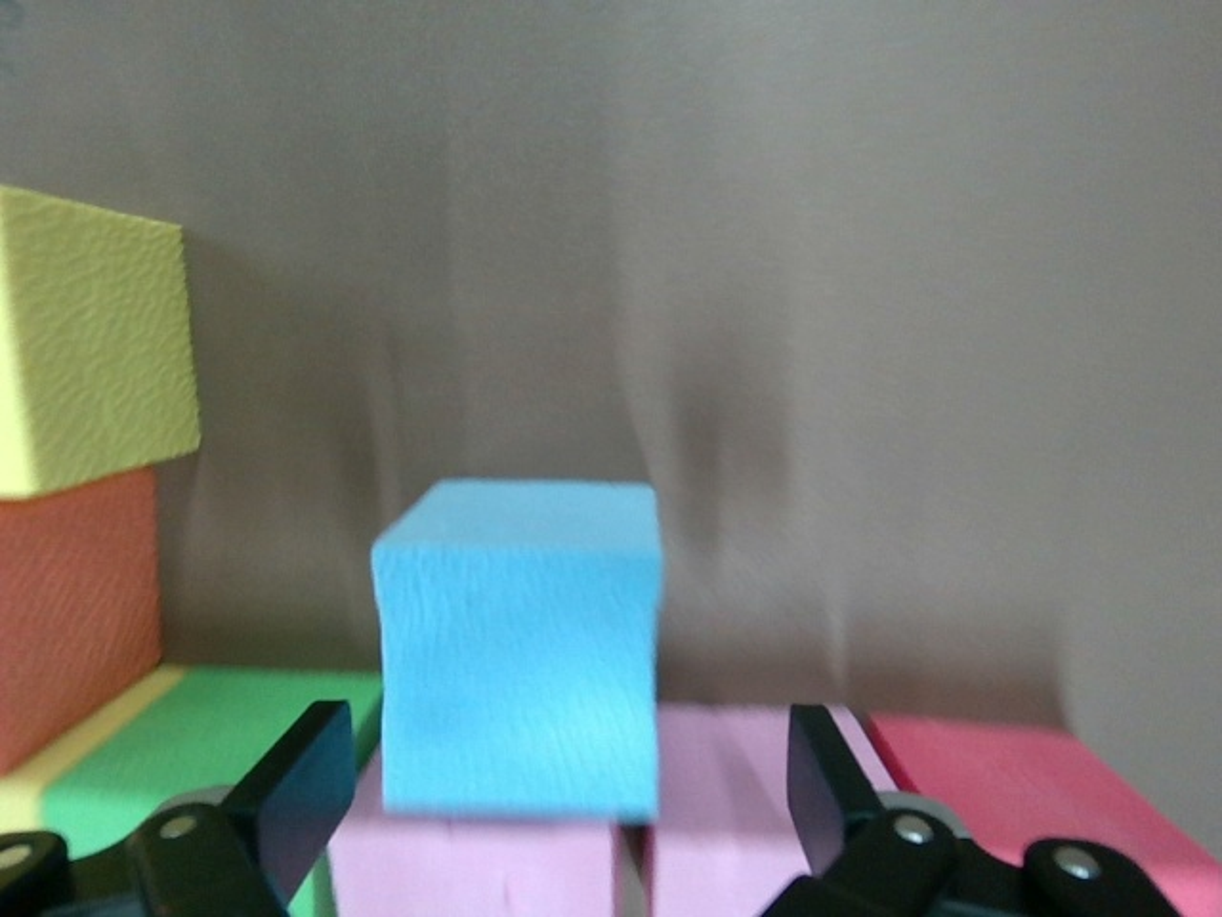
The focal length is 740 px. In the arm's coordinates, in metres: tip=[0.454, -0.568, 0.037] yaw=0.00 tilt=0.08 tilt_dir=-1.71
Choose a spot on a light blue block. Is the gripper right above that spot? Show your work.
Light blue block: pixel (520, 650)
Spot straight below the gripper: (570, 746)
Error right in the picture ≈ -0.008 m
Error up in the picture ≈ 0.029 m
Picture right, in the arm's axes = (cos(yaw), sin(yaw)) = (cos(0.00), sin(0.00)) = (1.000, 0.000)
Picture up, in the arm's axes = (-sin(yaw), cos(yaw)) = (0.000, 1.000)
Move = error right * picture right + error up * picture up = -0.008 * (1.000, 0.000) + 0.029 * (0.000, 1.000) = (-0.008, 0.029) m
Goal = tip + move = (0.454, -0.568) + (-0.008, 0.029) = (0.446, -0.539) m
Length of the move = sqrt((-0.008)^2 + 0.029^2) = 0.030 m
Lined up (within 0.02 m)? 0.030 >= 0.02, so no
